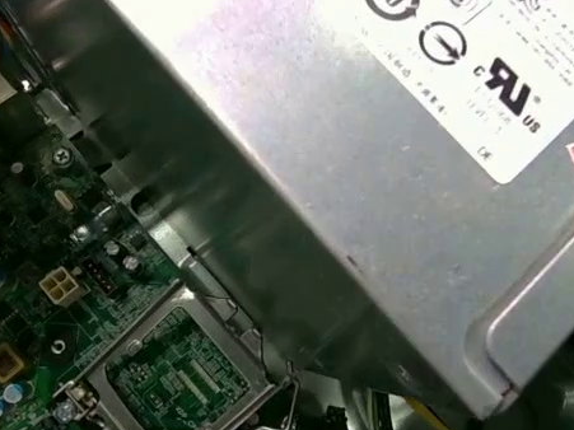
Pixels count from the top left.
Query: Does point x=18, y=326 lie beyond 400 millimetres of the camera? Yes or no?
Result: No.
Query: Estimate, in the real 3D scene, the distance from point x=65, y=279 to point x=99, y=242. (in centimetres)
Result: 2.1 centimetres.
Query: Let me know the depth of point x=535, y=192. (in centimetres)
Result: 5.6 centimetres.
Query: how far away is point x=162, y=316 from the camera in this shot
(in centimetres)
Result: 18.5 centimetres.
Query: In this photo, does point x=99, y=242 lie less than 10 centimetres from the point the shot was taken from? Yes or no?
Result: No.
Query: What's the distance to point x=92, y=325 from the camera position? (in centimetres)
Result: 18.2 centimetres.
